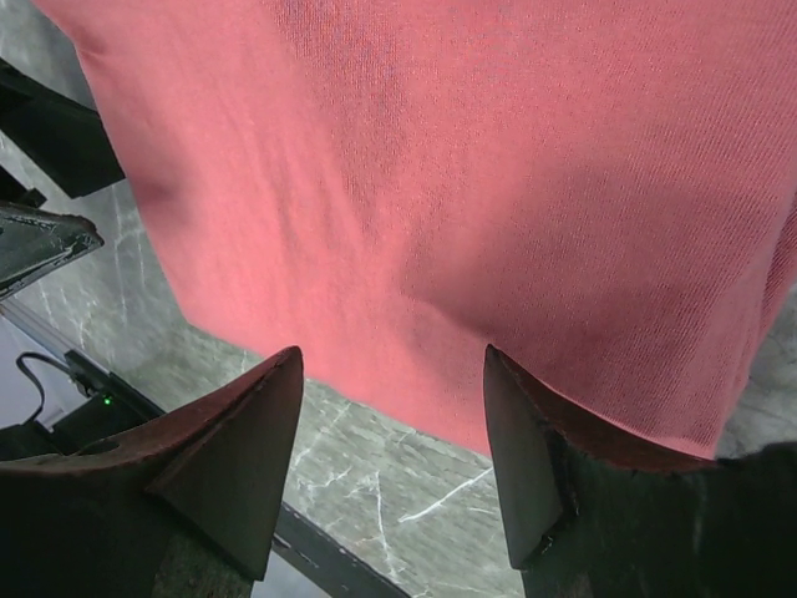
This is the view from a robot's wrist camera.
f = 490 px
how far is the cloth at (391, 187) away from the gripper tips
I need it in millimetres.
roughly 52 millimetres
